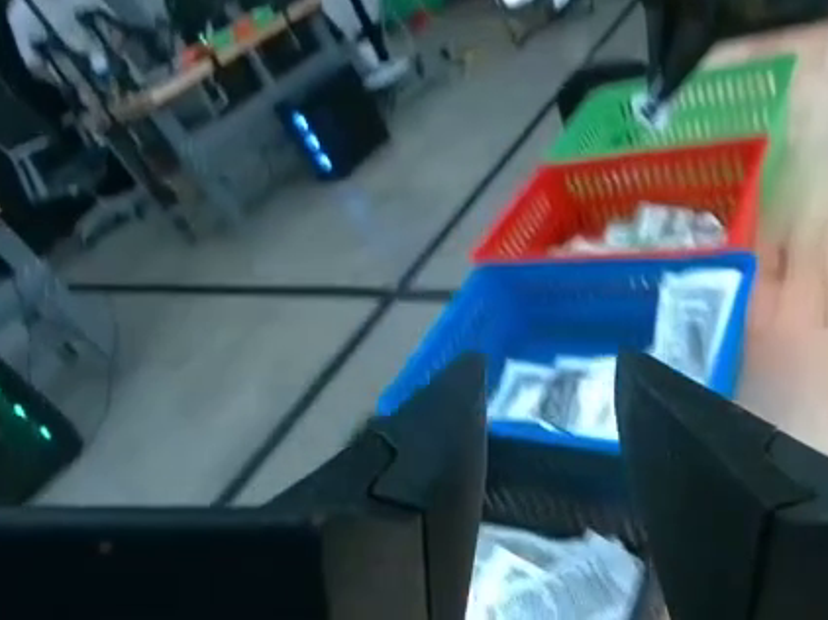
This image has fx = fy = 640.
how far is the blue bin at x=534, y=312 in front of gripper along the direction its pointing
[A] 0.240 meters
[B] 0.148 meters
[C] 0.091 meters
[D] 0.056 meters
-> [A]
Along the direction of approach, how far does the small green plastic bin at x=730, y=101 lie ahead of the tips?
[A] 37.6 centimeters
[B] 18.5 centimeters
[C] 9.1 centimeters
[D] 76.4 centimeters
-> [A]
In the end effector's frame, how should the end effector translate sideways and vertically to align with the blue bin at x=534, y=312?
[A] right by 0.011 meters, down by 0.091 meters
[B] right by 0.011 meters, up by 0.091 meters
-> [A]
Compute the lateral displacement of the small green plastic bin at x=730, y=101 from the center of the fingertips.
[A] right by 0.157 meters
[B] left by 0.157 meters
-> [A]
